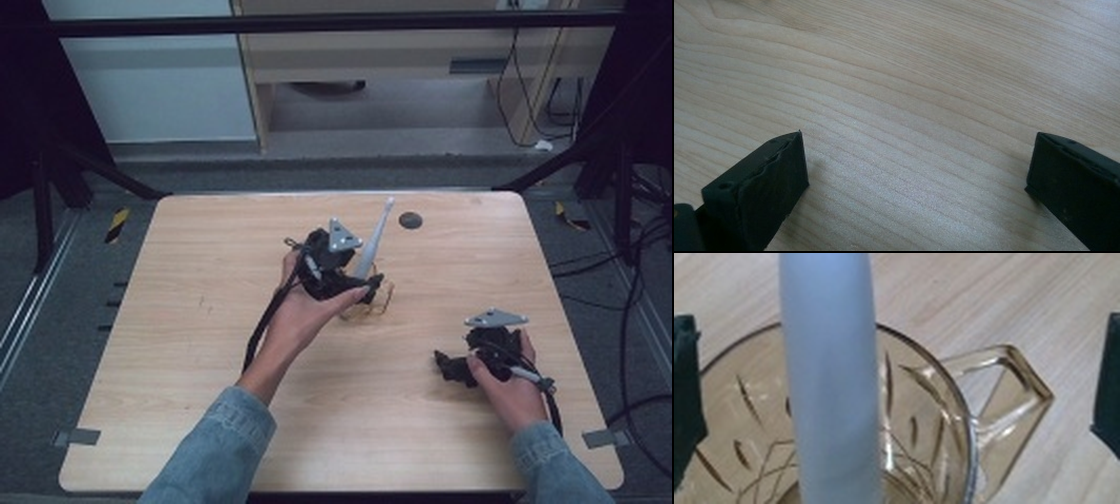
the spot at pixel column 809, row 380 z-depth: 13.2 centimetres
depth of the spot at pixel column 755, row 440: 18.2 centimetres
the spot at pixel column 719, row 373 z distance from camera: 14.7 centimetres
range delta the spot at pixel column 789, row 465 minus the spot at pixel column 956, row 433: 6.8 centimetres
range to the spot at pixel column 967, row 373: 25.5 centimetres
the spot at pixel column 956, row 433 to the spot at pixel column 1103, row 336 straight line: 15.2 centimetres
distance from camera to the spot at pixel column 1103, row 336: 27.1 centimetres
